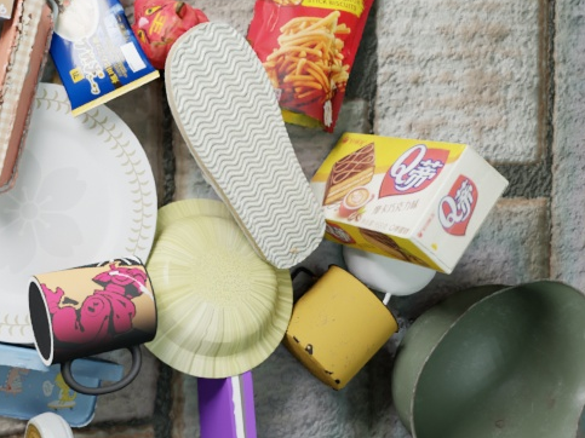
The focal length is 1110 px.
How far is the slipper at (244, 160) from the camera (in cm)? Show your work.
Edges: (186, 32), (305, 258)
Physical size across the view ≈ 25.0 cm
Size in the image = √((305 - 186)² + (258 - 32)²) = 255 px
Depth = focal length · physical size / size in the image = 1110 · 25.0 / 255 = 108.8 cm
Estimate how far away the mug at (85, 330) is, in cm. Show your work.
Edges: (92, 264), (92, 396)
Physical size across the view ≈ 11.9 cm
Size in the image = 396 - 264 = 132 px
Depth = focal length · physical size / size in the image = 1110 · 11.9 / 132 = 100.1 cm
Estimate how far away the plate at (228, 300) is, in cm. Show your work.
Edges: (217, 200), (217, 379)
Physical size across the view ≈ 17.8 cm
Size in the image = 379 - 200 = 179 px
Depth = focal length · physical size / size in the image = 1110 · 17.8 / 179 = 110.4 cm
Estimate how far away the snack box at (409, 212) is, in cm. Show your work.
Edges: (317, 170), (485, 218)
Physical size across the view ≈ 17.6 cm
Size in the image = √((485 - 317)² + (218 - 170)²) = 175 px
Depth = focal length · physical size / size in the image = 1110 · 17.6 / 175 = 111.6 cm
